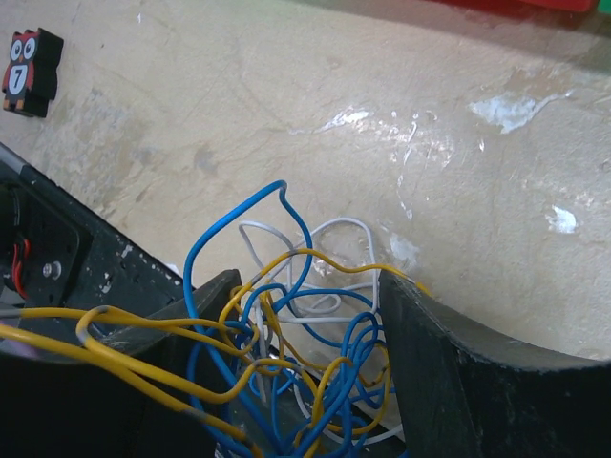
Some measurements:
point 425,320 depth from viewpoint (centimeters) = 9.2
point 32,39 distance from viewpoint (centimeters) = 30.6
point 300,27 to point 425,320 straight line (centimeters) = 17.3
point 385,390 range from camera (centimeters) = 15.7
distant one of point 300,27, point 483,52 = point 300,27
